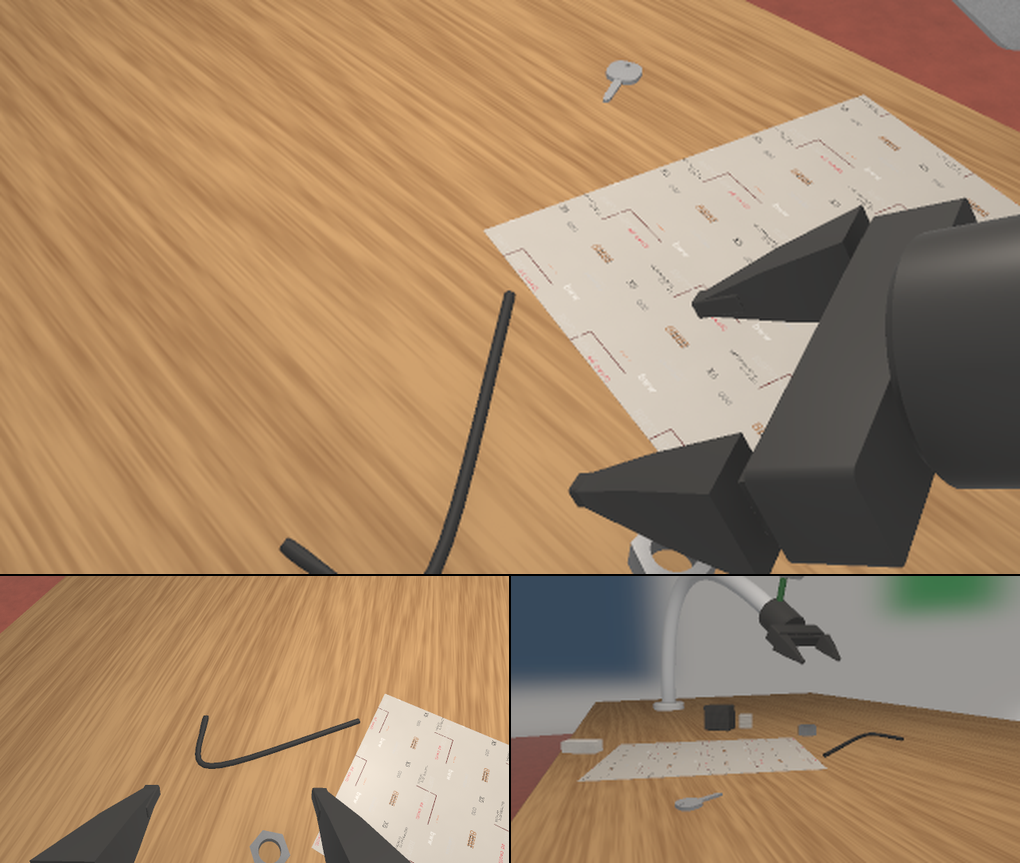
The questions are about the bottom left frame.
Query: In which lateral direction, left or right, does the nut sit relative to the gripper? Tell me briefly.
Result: Horizontally, the nut is offset from the gripper to the right.
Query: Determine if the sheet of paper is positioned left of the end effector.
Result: no
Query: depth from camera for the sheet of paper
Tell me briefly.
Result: The range from the camera to the sheet of paper is 29.3 centimeters.
